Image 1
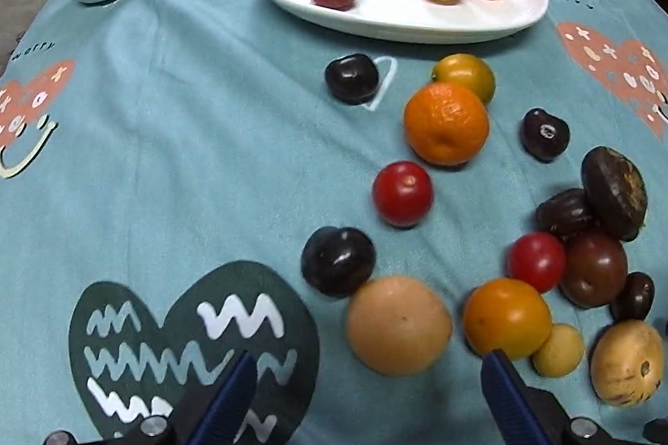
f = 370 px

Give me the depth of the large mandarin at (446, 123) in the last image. About 16.8 cm.
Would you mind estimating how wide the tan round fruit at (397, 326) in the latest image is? I'd say 4.4 cm.
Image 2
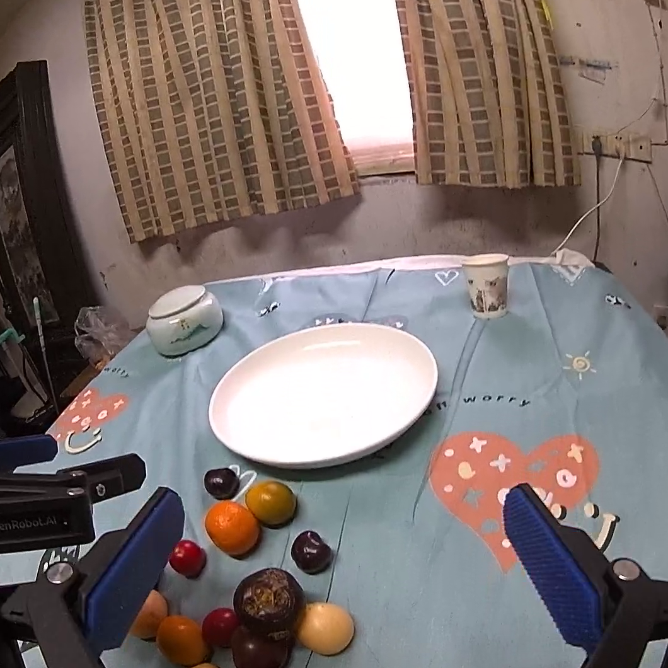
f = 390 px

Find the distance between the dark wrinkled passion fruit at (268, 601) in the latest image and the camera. 20.3 cm from the camera.
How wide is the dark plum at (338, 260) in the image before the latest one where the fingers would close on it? It measures about 3.2 cm.
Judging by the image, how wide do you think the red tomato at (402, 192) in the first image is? Close to 2.9 cm.
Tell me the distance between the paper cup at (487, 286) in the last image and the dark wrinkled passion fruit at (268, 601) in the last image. About 45.9 cm.
